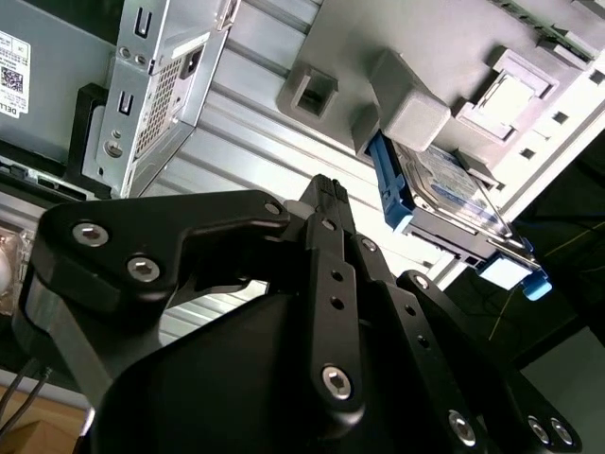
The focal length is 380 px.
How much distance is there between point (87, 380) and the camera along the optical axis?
0.218 ft

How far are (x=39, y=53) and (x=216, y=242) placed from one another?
0.16 metres

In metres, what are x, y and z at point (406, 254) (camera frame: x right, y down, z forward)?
(0.122, 0.034, 0.436)

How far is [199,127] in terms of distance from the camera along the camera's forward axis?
36.1cm

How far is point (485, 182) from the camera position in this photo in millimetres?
332

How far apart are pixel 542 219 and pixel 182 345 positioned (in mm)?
1328

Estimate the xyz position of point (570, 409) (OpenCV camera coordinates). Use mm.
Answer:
(1114, 761, 1532)

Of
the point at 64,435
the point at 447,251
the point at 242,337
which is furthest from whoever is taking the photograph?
the point at 64,435

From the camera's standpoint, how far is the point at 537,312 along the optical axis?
5.179 feet

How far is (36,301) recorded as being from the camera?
0.08 meters

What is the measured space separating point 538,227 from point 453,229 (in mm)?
1347

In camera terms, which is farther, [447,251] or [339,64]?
[339,64]

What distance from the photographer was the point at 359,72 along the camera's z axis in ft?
1.05

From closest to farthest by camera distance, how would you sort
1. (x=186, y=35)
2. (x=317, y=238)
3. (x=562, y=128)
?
(x=317, y=238) < (x=186, y=35) < (x=562, y=128)

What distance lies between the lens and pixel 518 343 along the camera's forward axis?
5.546 feet

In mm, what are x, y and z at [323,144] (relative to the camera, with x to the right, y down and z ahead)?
(22, -79, 366)

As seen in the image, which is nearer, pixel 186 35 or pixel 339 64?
pixel 186 35

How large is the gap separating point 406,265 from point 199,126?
27.8 cm

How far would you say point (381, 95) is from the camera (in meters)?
0.26

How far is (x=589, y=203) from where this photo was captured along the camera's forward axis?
125.5 centimetres

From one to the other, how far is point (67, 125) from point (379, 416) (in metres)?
0.21

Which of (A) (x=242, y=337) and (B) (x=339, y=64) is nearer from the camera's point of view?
(A) (x=242, y=337)

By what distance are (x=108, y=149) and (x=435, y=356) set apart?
182mm
